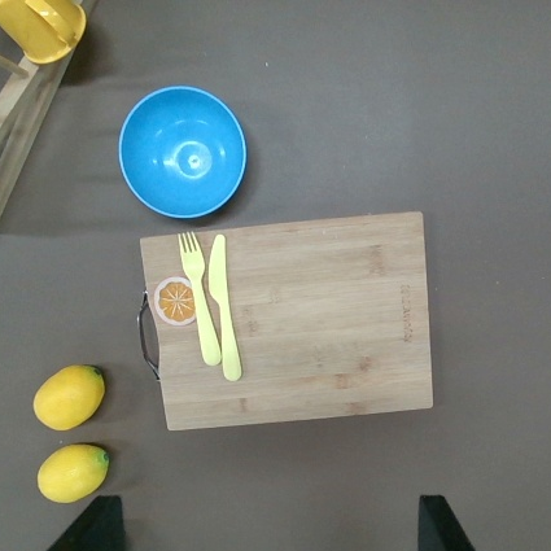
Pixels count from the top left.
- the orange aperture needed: 1.8 inches
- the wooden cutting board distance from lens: 23.4 inches
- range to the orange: 23.1 inches
